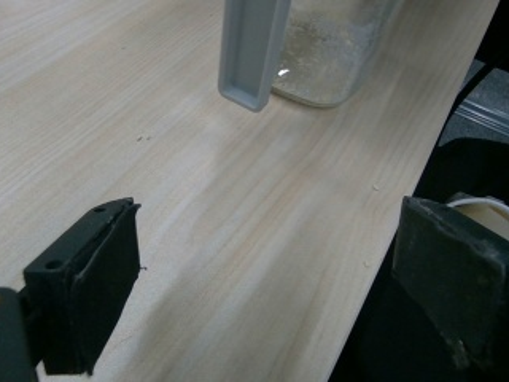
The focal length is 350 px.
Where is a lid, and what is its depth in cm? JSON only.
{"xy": [253, 48], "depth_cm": 12.8}
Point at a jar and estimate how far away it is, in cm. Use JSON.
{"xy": [336, 48], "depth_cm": 15.9}
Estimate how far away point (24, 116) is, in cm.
16.2
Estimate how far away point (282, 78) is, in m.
0.176
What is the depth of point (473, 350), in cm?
6.7
